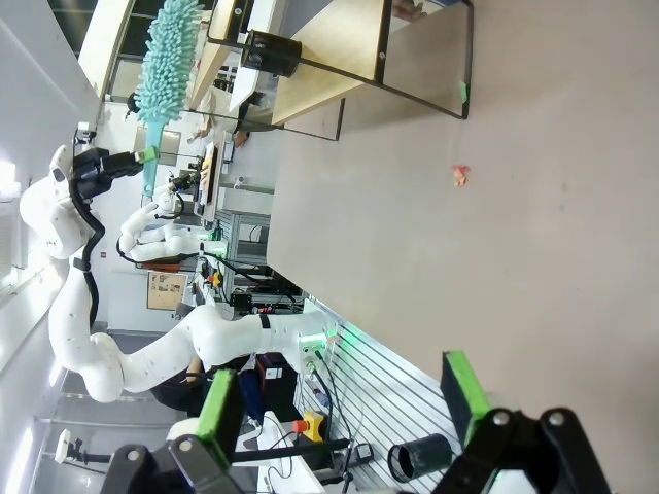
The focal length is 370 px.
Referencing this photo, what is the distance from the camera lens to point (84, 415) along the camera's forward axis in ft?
10.956

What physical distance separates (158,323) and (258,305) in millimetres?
3967

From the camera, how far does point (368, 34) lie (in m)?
0.423

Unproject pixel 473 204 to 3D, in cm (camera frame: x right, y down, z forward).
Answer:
(19.2, -6.8, 47.0)

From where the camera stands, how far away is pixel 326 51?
1.764ft

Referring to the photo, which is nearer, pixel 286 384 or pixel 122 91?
pixel 286 384

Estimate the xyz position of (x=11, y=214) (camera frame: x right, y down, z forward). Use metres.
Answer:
(-2.717, -0.344, 2.300)

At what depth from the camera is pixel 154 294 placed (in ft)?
10.578

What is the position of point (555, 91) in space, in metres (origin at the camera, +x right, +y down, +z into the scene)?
(0.265, -0.193, 0.349)

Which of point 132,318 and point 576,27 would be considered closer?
point 576,27

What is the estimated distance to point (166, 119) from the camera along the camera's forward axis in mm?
618

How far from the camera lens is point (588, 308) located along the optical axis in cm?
31.3

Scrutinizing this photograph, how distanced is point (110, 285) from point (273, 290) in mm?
3953

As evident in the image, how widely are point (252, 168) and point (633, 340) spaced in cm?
432.4

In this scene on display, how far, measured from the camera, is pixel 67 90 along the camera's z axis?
3.172 meters

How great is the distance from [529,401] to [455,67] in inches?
18.93

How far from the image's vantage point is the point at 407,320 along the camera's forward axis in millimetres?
576

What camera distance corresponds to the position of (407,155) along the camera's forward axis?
605mm

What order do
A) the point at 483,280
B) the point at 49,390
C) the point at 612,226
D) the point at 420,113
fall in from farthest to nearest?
the point at 49,390, the point at 420,113, the point at 483,280, the point at 612,226

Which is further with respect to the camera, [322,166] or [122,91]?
[122,91]

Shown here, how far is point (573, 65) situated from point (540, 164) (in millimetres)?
131

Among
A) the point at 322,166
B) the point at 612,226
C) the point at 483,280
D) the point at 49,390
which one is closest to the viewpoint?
the point at 612,226

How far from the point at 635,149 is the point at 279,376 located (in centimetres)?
234.8
